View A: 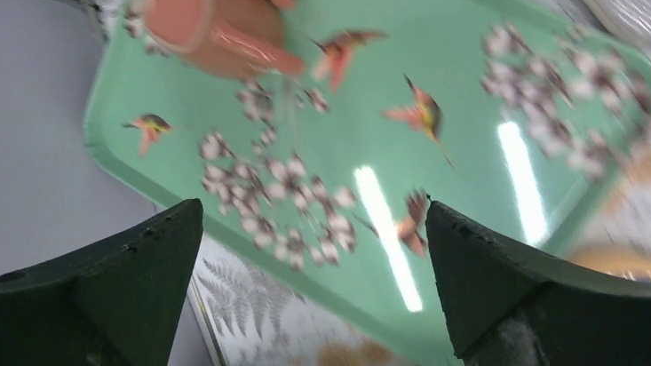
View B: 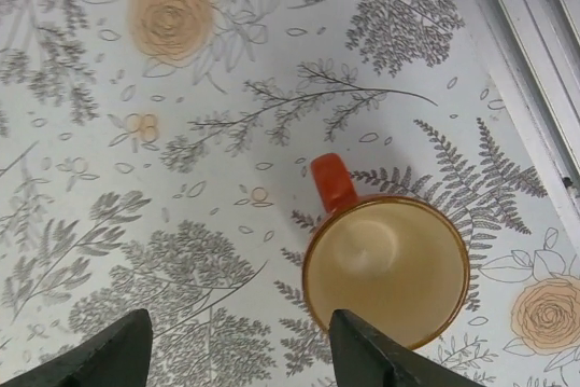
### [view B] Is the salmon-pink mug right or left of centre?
right

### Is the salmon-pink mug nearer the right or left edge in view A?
left

